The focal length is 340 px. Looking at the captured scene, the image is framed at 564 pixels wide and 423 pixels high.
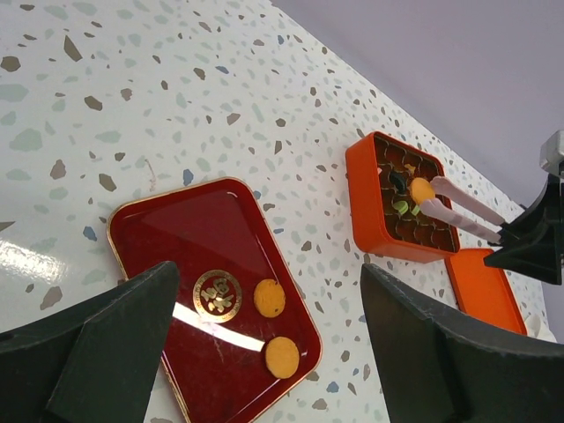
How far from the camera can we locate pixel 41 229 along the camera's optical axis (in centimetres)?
29.8

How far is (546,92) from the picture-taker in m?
0.66

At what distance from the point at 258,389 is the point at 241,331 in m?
0.06

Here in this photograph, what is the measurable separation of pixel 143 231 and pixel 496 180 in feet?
2.82

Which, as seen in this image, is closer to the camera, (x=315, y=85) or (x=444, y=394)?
(x=444, y=394)

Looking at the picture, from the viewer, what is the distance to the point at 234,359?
0.35 metres

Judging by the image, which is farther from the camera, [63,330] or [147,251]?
[147,251]

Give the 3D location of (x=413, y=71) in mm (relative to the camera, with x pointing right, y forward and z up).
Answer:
(254, 686, 287)

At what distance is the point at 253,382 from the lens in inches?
13.91

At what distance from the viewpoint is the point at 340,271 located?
0.47 metres

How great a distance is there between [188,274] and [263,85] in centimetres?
31.0

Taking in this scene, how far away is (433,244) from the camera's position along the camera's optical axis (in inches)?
21.66

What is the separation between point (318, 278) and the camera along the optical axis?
450mm

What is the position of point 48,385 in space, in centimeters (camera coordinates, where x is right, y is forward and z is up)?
(-4.7, 6.7, -3.4)

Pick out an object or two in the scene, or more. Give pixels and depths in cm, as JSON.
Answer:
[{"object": "red tray", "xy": [167, 234], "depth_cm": 35.9}, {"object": "orange box", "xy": [361, 207], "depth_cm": 50.8}, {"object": "orange lid", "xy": [481, 286], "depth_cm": 65.9}]

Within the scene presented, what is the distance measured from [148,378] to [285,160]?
0.40m

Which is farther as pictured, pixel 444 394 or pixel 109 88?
pixel 109 88

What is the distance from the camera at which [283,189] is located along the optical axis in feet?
1.53
